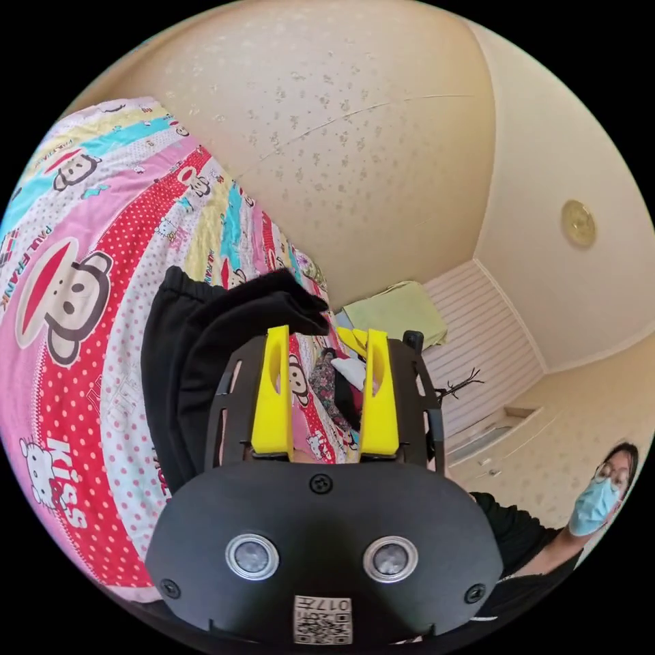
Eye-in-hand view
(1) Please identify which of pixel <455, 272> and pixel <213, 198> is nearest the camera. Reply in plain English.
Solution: Going with pixel <213, 198>.
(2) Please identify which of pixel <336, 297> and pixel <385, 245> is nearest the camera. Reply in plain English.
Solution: Going with pixel <385, 245>.
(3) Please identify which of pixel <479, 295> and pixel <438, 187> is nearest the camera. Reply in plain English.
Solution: Going with pixel <438, 187>.
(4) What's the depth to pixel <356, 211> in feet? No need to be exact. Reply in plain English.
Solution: 4 ft.
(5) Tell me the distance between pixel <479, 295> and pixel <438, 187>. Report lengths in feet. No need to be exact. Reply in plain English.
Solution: My estimate is 6 ft.
